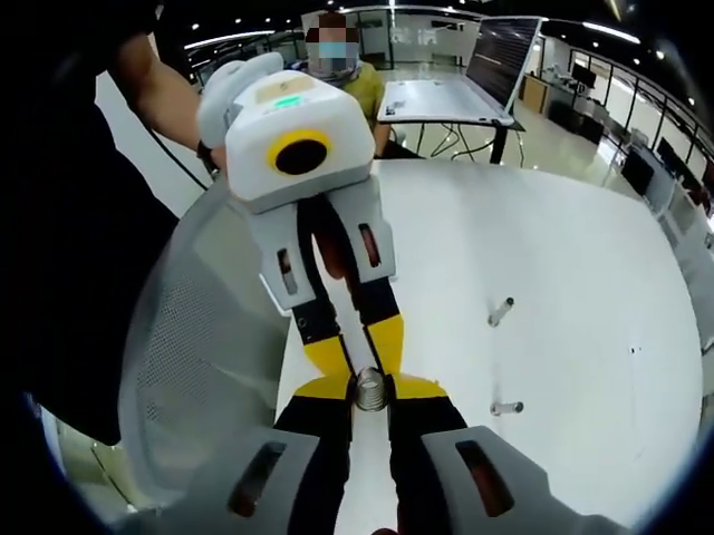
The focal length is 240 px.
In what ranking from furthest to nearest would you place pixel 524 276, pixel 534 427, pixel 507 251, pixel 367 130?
pixel 507 251 → pixel 524 276 → pixel 534 427 → pixel 367 130

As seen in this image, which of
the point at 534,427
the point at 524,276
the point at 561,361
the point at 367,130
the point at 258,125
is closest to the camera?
the point at 258,125

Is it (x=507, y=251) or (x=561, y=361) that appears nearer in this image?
(x=561, y=361)

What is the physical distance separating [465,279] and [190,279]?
1.223ft

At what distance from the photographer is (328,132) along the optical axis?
0.269ft

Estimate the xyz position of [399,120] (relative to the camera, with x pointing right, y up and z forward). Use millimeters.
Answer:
(61, 282, 373)

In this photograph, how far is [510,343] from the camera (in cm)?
25.8

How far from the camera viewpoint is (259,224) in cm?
12.8

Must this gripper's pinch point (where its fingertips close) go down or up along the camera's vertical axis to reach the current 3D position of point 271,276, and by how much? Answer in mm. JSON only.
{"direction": "up", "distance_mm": 59}

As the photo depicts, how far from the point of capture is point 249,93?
0.07m

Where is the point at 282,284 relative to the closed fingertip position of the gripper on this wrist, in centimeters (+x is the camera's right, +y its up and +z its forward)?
(-5.1, 5.5, 0.1)

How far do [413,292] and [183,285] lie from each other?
0.991 ft

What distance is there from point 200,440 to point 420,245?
1.441ft

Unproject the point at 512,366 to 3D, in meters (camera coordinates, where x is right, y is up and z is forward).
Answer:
(0.184, -0.119, 0.241)

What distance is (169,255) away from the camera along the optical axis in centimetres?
20.7

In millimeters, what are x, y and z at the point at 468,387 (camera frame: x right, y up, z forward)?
(119, -136, 237)

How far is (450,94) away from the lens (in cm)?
42.3

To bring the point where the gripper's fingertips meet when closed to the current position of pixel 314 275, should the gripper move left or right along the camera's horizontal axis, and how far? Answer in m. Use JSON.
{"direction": "left", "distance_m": 0.035}

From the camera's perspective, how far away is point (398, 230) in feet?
1.25

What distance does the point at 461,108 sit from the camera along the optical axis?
0.36m

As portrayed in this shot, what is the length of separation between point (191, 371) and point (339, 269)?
0.25m

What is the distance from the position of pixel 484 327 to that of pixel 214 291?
14.29 inches

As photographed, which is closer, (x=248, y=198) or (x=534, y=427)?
(x=248, y=198)

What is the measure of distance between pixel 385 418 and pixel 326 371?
0.517 feet

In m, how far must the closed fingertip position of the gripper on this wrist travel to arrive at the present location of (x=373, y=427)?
0.15

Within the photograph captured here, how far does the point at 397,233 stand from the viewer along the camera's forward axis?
0.38 metres

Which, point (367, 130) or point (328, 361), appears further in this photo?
point (328, 361)
